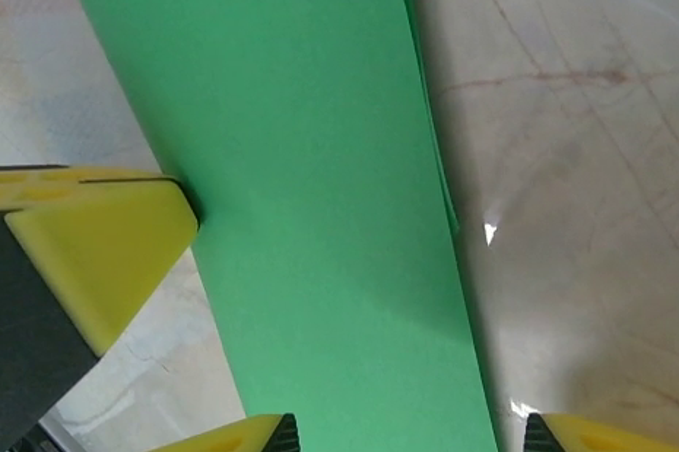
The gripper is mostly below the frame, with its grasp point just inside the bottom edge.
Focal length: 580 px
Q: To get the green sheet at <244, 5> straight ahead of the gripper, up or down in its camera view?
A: up
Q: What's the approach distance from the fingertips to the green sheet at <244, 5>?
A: about 45 millimetres
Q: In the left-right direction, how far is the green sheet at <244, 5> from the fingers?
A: left by 31 millimetres
